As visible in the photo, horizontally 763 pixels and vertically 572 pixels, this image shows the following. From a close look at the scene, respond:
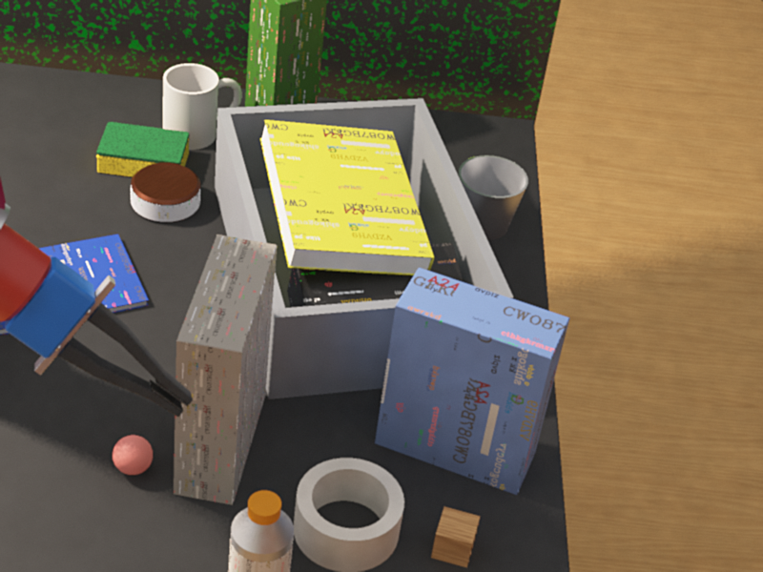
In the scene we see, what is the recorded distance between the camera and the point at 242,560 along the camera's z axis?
1.328 metres

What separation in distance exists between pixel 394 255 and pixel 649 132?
81.13 inches

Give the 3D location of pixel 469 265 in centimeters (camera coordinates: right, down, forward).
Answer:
(10.1, -2.3, 166.2)

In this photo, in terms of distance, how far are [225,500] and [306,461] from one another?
4.03 inches

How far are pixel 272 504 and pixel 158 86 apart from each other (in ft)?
2.844

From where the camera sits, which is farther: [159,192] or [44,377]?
[159,192]

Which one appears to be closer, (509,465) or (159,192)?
(509,465)

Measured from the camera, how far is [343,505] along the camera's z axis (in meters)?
1.477

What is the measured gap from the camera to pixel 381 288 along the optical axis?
161.4 centimetres

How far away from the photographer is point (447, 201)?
5.659 ft

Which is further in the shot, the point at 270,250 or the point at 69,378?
the point at 69,378

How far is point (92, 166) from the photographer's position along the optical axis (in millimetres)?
1857

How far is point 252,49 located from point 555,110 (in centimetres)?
176.9

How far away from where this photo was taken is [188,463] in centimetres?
143.1

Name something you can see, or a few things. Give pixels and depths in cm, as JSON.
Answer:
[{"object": "sponge", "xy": [139, 148], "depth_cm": 184.0}, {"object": "block", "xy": [455, 537], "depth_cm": 141.4}]

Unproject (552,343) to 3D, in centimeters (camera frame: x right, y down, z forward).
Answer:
(16.4, 5.5, 139.9)

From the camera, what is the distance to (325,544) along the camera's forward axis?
1.394m

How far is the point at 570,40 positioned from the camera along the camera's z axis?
382.3 centimetres
